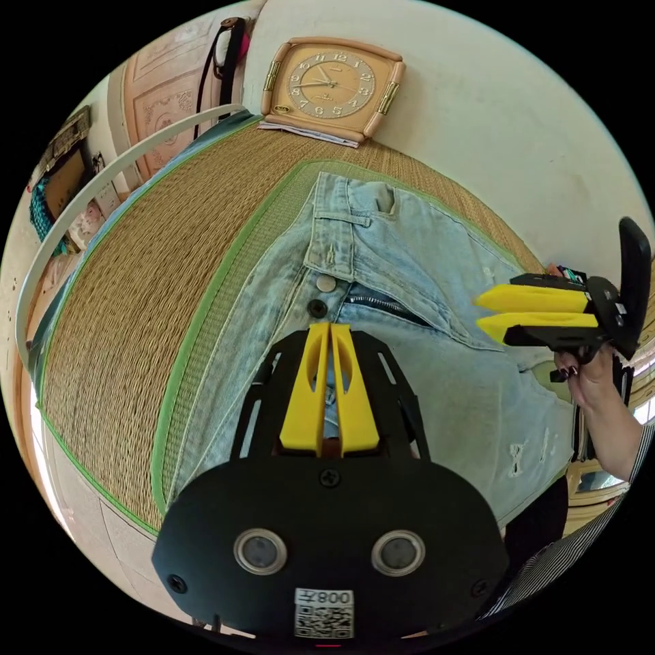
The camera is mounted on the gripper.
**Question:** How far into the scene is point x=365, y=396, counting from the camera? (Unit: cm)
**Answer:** Estimated at 8 cm.

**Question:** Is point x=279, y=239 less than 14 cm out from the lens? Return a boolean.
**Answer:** False

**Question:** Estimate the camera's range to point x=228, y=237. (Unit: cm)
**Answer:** 19 cm, roughly.

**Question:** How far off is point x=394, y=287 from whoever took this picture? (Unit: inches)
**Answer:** 7 in from the camera.

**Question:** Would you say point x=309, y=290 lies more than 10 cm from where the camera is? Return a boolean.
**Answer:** True

